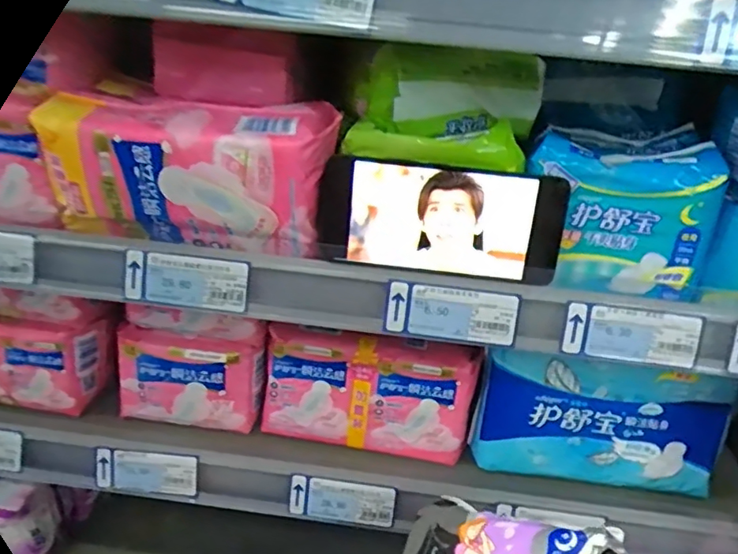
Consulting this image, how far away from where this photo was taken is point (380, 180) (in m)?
0.39

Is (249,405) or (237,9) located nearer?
(237,9)

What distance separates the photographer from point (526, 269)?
40.2cm

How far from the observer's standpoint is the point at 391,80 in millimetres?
398

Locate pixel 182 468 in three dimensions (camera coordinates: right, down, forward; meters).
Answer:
(-0.169, 0.174, 0.514)

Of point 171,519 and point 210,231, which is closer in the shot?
point 210,231

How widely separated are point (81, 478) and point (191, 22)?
41.4cm

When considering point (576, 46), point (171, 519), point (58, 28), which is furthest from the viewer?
point (171, 519)

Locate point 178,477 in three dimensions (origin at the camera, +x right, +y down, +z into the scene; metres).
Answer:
(-0.173, 0.183, 0.516)

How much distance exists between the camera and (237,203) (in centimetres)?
39.1

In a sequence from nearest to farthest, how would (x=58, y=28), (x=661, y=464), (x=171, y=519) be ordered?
(x=58, y=28) → (x=661, y=464) → (x=171, y=519)

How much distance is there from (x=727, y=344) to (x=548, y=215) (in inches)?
6.16

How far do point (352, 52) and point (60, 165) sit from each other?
0.707 ft

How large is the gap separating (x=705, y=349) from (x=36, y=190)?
1.660ft

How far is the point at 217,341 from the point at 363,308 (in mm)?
186

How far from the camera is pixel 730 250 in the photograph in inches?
15.74

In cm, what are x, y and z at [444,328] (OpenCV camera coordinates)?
(5.5, 3.8, 41.2)

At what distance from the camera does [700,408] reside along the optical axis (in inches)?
18.80

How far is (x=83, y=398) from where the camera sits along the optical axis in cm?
56.3

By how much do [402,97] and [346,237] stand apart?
0.10 m

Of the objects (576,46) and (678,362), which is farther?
(678,362)

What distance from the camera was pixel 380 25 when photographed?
1.098 ft

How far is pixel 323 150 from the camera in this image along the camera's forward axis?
38.9 centimetres
